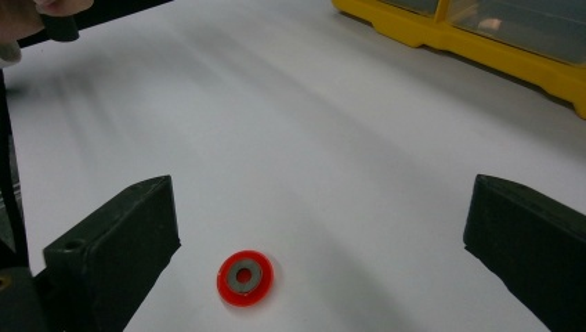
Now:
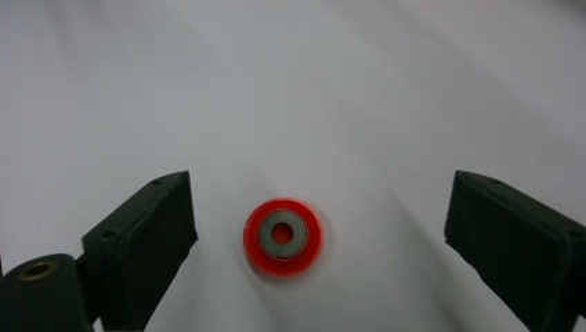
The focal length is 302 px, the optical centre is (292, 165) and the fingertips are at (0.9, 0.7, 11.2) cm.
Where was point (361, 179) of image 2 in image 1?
[304, 232]
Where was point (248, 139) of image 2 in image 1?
[220, 210]
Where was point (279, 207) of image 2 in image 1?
[242, 257]
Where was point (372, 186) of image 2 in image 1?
[312, 236]
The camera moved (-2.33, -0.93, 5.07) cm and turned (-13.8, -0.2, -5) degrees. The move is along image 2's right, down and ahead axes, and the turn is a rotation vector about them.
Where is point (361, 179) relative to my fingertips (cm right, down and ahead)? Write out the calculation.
Same point in image 1: (304, 232)
Lens distortion: small
With the camera's turn undone = (304, 232) rotated by (13.8, 0.2, 5) degrees = (302, 159)
Disparity in x = 302 - 361 = -59 px
Pixels from centre = 302 - 292 = 10 px
Depth = (focal length * move right - pixels from centre * move ahead) / disparity = (302 * (-2.33) - 10 * 5.07) / (-59) = (-703.66 - 50.7) / (-59) = -754.36 / (-59) = 12.8 cm
Right of the camera = (x - centre x) * depth / focal length = (361 - 292) * 12.8 / 302 = 2.9 cm
Down from the camera = (y - centre y) * depth / focal length = (179 - 165) * 12.8 / 302 = 0.6 cm
Offset = (right, down, depth) - fingertips = (2.9, 0.6, 12.8) - (0.9, 0.7, 11.2) = (2.0, -0.1, 1.6) cm
Would closing now pinch that exact spot? no
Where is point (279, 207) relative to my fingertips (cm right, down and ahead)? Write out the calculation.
Same point in image 1: (242, 257)
Lens distortion: small
With the camera's turn undone = (242, 257) rotated by (13.8, 0.2, 5) degrees = (241, 177)
Disparity in x = 241 - 279 = -38 px
Pixels from centre = 241 - 292 = -51 px
Depth = (focal length * move right - pixels from centre * move ahead) / disparity = (302 * (-2.33) - (-51) * 5.07) / (-38) = (-703.66 - (-258.57)) / (-38) = -445.09 / (-38) = 11.7 cm
Right of the camera = (x - centre x) * depth / focal length = (279 - 292) * 11.7 / 302 = -0.5 cm
Down from the camera = (y - centre y) * depth / focal length = (207 - 165) * 11.7 / 302 = 1.6 cm
Offset = (right, down, depth) - fingertips = (-0.5, 1.6, 11.7) - (0.9, 0.7, 11.2) = (-1.4, 0.9, 0.5) cm
Would closing now pinch that exact spot? maybe
